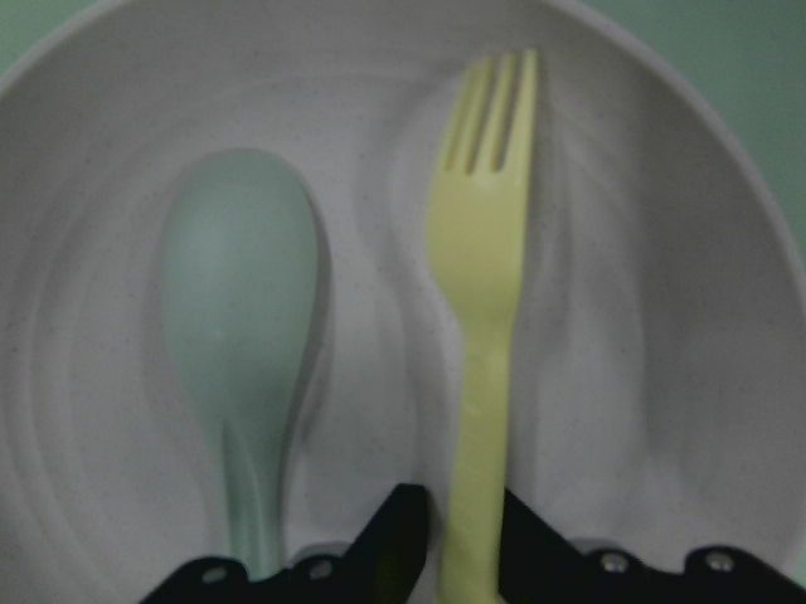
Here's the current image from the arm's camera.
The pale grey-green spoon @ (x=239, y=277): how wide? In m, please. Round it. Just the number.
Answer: 0.03
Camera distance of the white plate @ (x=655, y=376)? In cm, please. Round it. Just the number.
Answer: 14
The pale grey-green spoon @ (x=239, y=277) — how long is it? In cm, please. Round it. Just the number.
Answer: 8
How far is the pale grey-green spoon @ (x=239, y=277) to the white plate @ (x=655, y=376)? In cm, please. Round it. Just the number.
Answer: 10
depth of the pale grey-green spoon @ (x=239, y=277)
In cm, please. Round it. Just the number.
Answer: 13
